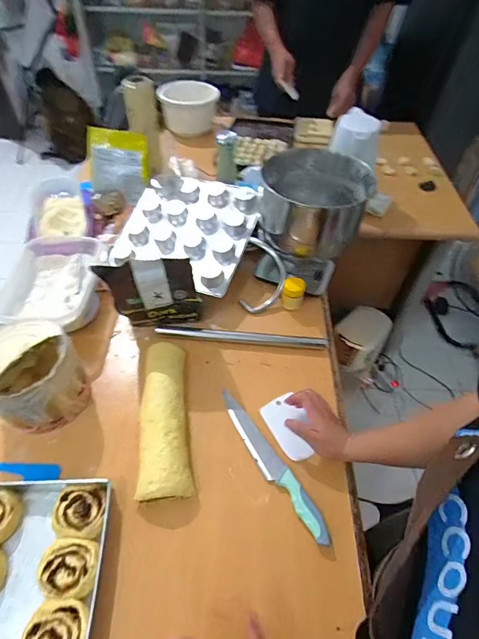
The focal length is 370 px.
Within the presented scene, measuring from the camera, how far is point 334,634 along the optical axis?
0.461m

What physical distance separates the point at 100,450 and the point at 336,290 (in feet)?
3.513

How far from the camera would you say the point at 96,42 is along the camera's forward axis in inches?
87.65

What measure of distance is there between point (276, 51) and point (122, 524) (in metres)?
1.531

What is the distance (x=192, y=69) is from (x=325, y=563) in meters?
2.804

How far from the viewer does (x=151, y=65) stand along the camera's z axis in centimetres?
232.0

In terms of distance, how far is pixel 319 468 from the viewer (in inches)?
23.81

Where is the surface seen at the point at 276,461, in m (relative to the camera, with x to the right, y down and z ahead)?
(0.061, 0.239, 0.605)

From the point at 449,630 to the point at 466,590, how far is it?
0.087ft

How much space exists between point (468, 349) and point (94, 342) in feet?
5.233

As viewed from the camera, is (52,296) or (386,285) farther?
(386,285)

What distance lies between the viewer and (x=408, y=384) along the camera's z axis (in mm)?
1549

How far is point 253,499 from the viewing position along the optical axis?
1.889ft

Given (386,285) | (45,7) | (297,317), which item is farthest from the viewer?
(45,7)

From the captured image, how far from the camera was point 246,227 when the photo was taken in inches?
34.03

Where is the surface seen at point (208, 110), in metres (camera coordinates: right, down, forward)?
(-0.109, -0.706, 1.305)

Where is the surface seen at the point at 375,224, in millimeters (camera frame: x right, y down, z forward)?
(386, -267, 1075)

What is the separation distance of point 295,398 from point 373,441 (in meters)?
0.140

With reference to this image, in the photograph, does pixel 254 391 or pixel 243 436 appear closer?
pixel 243 436

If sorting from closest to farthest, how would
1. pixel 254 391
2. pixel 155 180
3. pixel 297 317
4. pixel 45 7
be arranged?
1. pixel 254 391
2. pixel 297 317
3. pixel 155 180
4. pixel 45 7

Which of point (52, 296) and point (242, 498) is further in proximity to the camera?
point (52, 296)

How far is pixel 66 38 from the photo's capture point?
7.113 feet

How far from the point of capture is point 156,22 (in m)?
2.254
